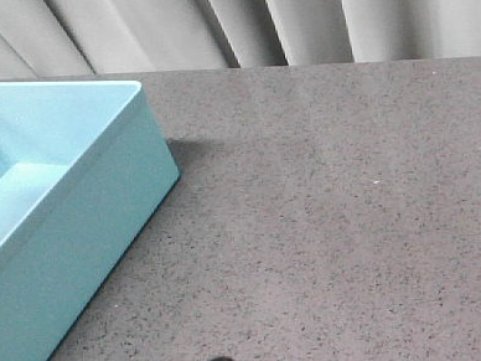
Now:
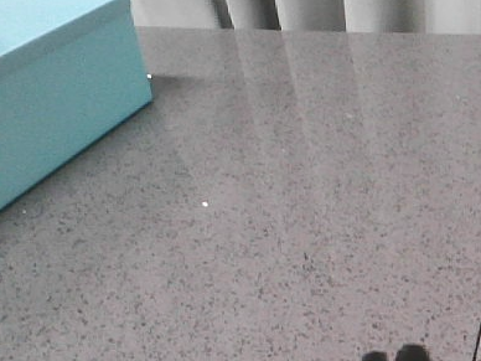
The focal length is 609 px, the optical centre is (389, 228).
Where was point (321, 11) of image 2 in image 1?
[326, 40]
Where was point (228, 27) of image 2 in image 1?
[235, 67]
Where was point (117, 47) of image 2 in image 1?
[141, 143]
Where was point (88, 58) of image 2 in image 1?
[118, 166]
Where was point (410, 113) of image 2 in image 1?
[435, 173]
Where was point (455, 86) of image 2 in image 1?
[474, 131]
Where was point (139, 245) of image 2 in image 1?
out of view
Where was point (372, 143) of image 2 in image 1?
[403, 216]
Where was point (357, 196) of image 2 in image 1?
[399, 289]
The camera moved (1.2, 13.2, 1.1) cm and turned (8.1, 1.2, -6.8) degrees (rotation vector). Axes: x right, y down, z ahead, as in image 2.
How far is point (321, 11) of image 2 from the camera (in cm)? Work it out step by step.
In image 1: (326, 40)
Lens distortion: small
Corrected for the turn = (326, 40) rotated by (-8.1, -1.2, 6.8) degrees = (332, 124)
Shift in y = 124 - 11 = 113 px
Pixels from centre = 124 - 228 = -104 px
Depth = (focal length × move down - pixels from centre × move ahead) / shift = (609 × 13.2 - (-104) × 1.1) / 113 = (8038.8 - (-114.4)) / 113 = 8153.2 / 113 = 72.2 cm
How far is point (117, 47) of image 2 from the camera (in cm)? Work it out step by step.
In image 1: (141, 143)
Lens distortion: small
Corrected for the turn = (141, 143) rotated by (-8.1, -1.2, 6.8) degrees = (136, 200)
Shift in y = 200 - 47 = 153 px
Pixels from centre = 200 - 228 = -28 px
Depth = (focal length × move down - pixels from centre × move ahead) / shift = (609 × 13.2 - (-28) × 1.1) / 153 = (8038.8 - (-30.8)) / 153 = 8069.6 / 153 = 52.7 cm
